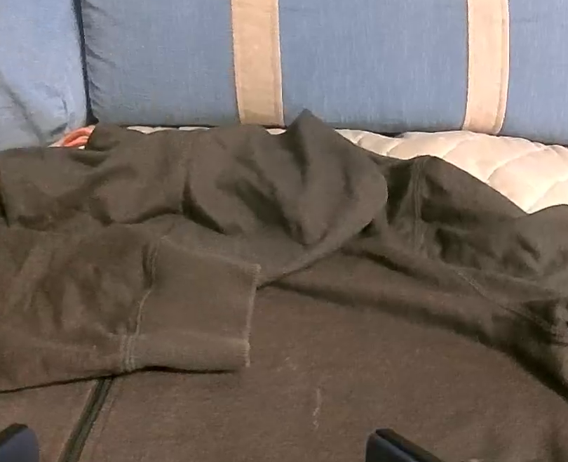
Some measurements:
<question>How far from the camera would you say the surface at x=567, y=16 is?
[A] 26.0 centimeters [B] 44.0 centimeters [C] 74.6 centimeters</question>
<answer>B</answer>
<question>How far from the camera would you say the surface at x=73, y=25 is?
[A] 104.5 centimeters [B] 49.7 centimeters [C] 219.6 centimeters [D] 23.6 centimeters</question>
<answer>B</answer>
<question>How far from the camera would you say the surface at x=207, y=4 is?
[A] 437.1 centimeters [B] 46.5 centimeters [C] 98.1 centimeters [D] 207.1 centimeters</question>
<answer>B</answer>
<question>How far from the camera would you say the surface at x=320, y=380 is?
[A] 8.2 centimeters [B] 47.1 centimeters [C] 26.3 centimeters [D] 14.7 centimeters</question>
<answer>C</answer>
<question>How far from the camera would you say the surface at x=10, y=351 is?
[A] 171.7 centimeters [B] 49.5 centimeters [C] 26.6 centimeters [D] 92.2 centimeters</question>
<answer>C</answer>
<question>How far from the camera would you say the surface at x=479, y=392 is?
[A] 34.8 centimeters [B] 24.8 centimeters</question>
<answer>B</answer>
